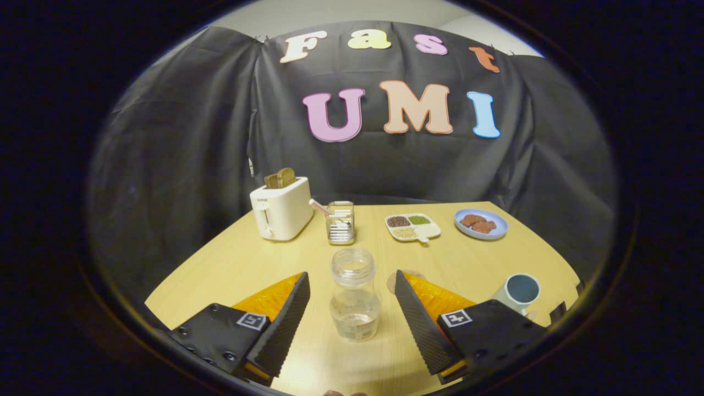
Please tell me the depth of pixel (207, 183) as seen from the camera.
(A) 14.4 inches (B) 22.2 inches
(B) 22.2 inches
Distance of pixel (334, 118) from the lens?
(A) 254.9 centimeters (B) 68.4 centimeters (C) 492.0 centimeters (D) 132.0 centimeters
(B) 68.4 centimeters
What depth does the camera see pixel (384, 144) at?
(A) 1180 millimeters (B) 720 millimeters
(B) 720 millimeters
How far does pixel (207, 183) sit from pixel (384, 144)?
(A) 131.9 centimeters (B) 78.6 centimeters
(B) 78.6 centimeters
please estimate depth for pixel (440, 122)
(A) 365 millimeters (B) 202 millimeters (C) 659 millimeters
(C) 659 millimeters
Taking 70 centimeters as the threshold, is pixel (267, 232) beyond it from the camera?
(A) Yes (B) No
(B) No
